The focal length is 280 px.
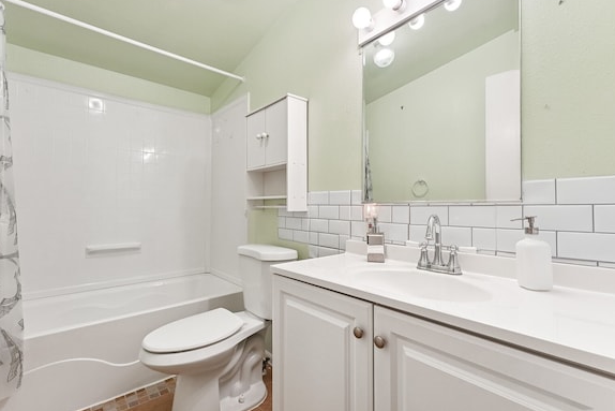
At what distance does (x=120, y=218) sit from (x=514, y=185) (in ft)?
8.43

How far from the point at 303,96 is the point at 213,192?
4.68 ft

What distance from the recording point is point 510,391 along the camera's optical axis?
50 cm

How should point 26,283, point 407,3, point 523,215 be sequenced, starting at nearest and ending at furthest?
point 523,215
point 407,3
point 26,283

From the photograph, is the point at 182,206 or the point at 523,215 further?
the point at 182,206

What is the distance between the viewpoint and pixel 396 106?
1225 mm

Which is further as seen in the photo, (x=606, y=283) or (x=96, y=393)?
(x=96, y=393)

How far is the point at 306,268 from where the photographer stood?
1.00 m

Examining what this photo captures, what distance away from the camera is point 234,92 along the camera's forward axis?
7.68 feet

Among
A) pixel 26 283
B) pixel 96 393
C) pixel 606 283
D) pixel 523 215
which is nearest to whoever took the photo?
pixel 606 283

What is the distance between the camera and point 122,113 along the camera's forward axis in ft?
7.40

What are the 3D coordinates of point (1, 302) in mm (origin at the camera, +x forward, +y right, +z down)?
(1197, -1359, 429)

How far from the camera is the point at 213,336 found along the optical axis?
1270mm

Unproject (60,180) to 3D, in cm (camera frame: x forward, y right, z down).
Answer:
(200, -181, -18)

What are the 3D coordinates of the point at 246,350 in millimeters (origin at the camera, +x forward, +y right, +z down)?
(1490, -334, 796)

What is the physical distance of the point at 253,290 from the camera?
155 cm

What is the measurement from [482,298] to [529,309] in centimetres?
18

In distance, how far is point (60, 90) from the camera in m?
2.02

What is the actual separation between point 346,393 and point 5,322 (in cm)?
153

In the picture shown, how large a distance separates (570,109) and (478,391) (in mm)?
784

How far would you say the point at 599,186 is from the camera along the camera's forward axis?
734 millimetres

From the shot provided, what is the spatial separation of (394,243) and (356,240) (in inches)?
7.7
